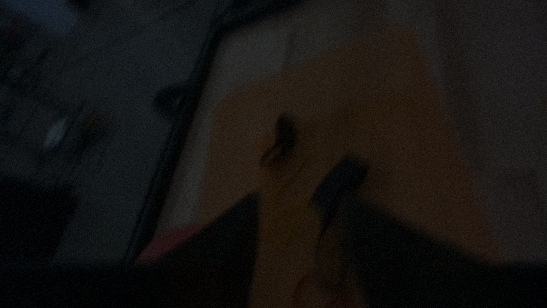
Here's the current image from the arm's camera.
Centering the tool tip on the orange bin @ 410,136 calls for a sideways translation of 4.1 inches right.
